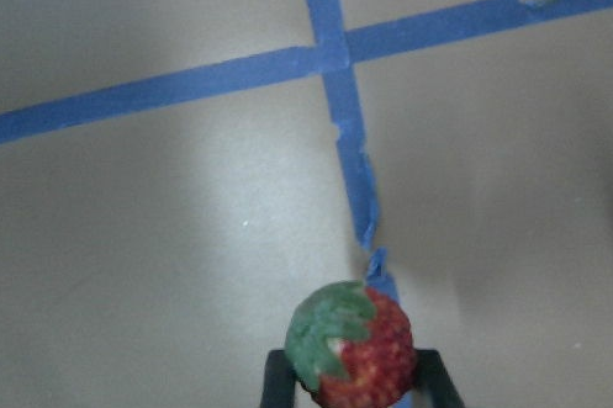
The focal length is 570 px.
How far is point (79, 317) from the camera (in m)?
0.211
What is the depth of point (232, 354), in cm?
20.1
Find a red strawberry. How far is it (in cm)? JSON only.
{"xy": [350, 353], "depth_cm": 13.2}
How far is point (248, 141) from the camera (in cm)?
18.4
